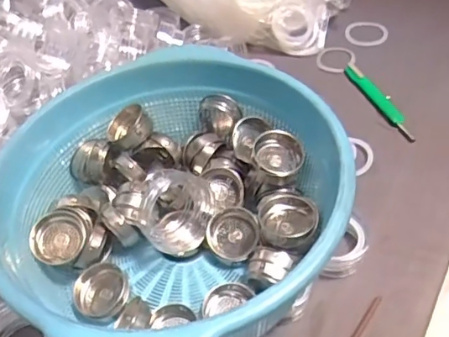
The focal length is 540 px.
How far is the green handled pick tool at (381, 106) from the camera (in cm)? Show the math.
Edges: (346, 65), (415, 140)
Physical size across the view ≈ 12.5 cm
Size in the image = √((415 - 346)² + (140 - 65)²) = 102 px
Distance = focal length · physical size / size in the image = 540 · 12.5 / 102 = 66.2 cm
